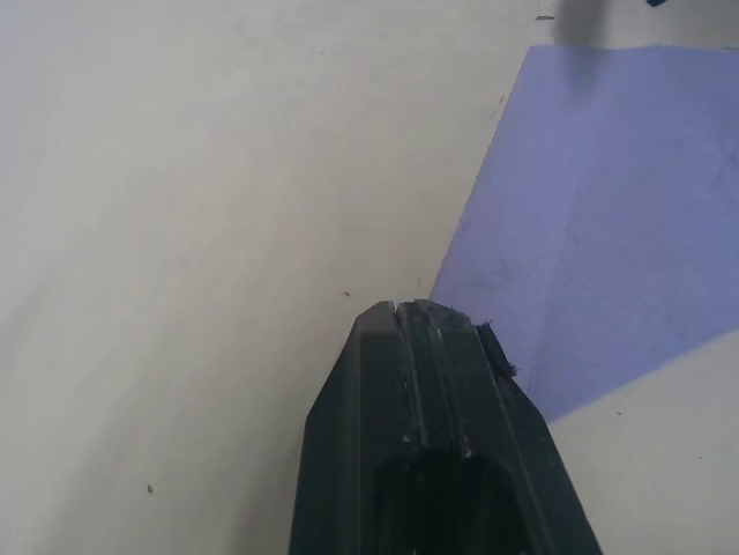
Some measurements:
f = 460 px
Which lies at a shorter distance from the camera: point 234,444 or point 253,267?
That would be point 234,444.

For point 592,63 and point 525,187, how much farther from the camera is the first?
Close to 2.8 cm.

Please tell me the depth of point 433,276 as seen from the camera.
The depth is 10.7 cm.

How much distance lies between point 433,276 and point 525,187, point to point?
The distance is about 3.4 cm.

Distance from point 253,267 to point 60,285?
It comes to 4.9 cm.

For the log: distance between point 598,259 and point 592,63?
Looks like 7.8 cm.

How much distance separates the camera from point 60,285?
Close to 11.3 cm.

